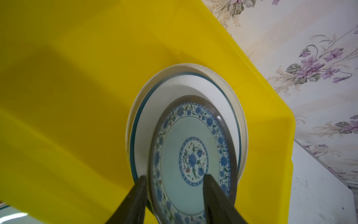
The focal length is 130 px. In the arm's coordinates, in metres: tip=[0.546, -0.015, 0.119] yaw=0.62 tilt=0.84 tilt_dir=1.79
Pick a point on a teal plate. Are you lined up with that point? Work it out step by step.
Teal plate: pixel (190, 155)
Spot straight below the gripper: (146, 167)
Offset right in the image ≈ 0.047 m
Offset up in the image ≈ 0.016 m
Image right, in the arm's axes = (cos(yaw), sin(yaw)) = (cos(0.62), sin(0.62)) = (0.814, 0.581)
Image up, in the arm's axes = (-sin(yaw), cos(yaw)) = (-0.581, 0.814)
Move = offset right × image right + offset up × image up = 0.047 × (0.814, 0.581) + 0.016 × (-0.581, 0.814) = (0.029, 0.040) m
Target = tip + move = (0.546, -0.015) + (0.029, 0.040) = (0.575, 0.025) m
Length of the move = √(0.029² + 0.040²) = 0.049 m
Lined up (within 0.02 m)? 0.049 ≥ 0.02, so no
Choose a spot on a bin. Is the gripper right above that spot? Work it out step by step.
Bin: pixel (77, 77)
Spot straight below the gripper: (146, 167)
Offset right in the image ≈ -0.101 m
Offset up in the image ≈ 0.109 m
Image right, in the arm's axes = (cos(yaw), sin(yaw)) = (cos(0.62), sin(0.62)) = (0.814, 0.581)
Image up, in the arm's axes = (-sin(yaw), cos(yaw)) = (-0.581, 0.814)
Move = offset right × image right + offset up × image up = -0.101 × (0.814, 0.581) + 0.109 × (-0.581, 0.814) = (-0.146, 0.030) m
Target = tip + move = (0.546, -0.015) + (-0.146, 0.030) = (0.400, 0.015) m
Length of the move = √((-0.146)² + 0.030²) = 0.149 m
Lined up (within 0.02 m)? 0.149 ≥ 0.02, so no
